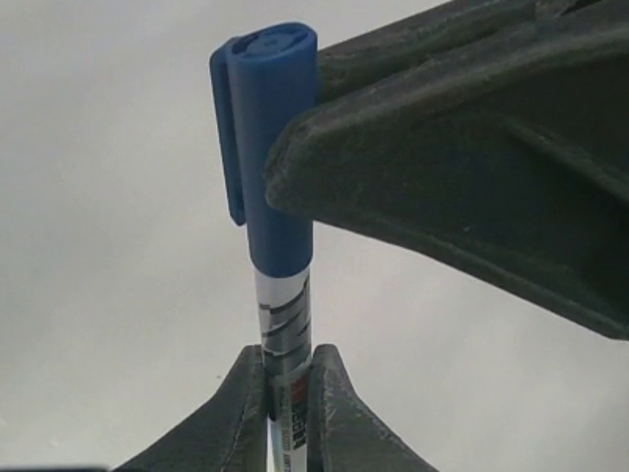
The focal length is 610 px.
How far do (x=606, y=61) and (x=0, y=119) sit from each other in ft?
0.959

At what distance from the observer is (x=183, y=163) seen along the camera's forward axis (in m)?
0.338

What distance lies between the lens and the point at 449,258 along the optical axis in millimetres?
99

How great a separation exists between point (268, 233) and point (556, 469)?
0.350 m

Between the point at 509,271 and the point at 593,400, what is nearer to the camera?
the point at 509,271

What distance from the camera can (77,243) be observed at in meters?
0.295

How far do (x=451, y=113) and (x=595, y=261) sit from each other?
0.047 metres

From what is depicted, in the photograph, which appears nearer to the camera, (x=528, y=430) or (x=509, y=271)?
(x=509, y=271)

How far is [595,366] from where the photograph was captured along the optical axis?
42.8 centimetres

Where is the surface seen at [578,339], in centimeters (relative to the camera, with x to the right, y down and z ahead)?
(19.0, 7.5, 43.0)

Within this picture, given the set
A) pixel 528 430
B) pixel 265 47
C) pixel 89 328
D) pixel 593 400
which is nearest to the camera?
pixel 265 47

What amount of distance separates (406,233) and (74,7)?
0.318m

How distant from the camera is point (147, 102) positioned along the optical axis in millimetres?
343

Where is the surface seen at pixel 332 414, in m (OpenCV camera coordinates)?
(0.003, 0.030, 0.101)

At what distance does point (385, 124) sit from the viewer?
8.1cm

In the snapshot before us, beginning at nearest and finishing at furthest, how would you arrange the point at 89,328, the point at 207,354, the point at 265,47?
the point at 265,47, the point at 89,328, the point at 207,354

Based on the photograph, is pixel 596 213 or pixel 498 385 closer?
pixel 596 213

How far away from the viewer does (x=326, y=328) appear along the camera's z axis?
0.340 m

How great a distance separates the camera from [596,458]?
39.7cm

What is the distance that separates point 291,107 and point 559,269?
0.186 ft

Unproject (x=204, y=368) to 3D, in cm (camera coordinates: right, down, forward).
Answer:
(-5.5, 6.5, 30.0)

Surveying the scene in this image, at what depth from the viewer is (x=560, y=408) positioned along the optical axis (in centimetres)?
39.8
